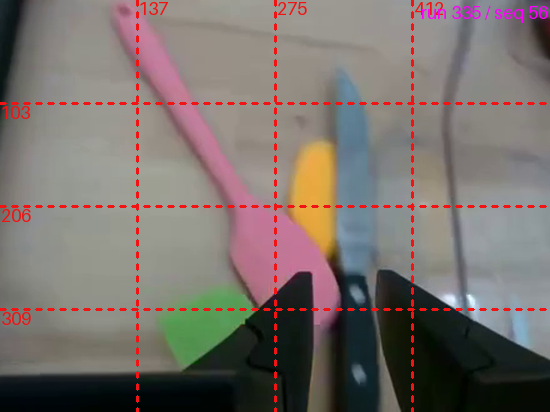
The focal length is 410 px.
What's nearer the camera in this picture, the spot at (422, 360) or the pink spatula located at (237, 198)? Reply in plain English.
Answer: Going with the spot at (422, 360).
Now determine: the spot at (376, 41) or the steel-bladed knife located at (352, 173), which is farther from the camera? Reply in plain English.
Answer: That's the spot at (376, 41).
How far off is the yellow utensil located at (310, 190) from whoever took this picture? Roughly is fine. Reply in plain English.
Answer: Maybe 222 millimeters.
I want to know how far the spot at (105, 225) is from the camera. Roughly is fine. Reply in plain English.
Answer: Around 201 millimeters.
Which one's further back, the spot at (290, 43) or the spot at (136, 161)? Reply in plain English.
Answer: The spot at (290, 43) is the farther one.
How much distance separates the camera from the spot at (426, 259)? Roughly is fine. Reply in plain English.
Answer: Estimated at 224 millimeters.
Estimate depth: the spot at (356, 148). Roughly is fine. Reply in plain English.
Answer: 237 millimeters or so.
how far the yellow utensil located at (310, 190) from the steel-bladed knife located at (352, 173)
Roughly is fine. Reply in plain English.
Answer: Looks like 28 millimeters.
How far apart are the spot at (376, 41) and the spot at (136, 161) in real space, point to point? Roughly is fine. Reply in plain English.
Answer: They're about 175 millimeters apart.
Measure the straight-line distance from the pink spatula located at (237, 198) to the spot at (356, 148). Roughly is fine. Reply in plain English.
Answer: Straight line: 77 millimeters.
